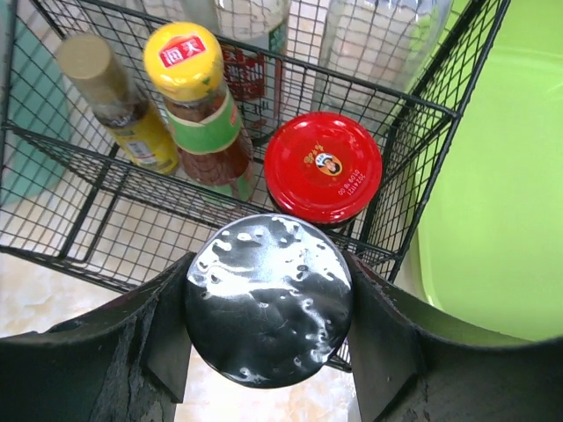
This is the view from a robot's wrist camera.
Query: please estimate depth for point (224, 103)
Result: Around 17cm
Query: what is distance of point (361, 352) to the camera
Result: Around 11cm
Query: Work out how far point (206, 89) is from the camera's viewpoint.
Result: Around 15cm
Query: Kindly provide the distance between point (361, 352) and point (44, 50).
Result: Around 26cm
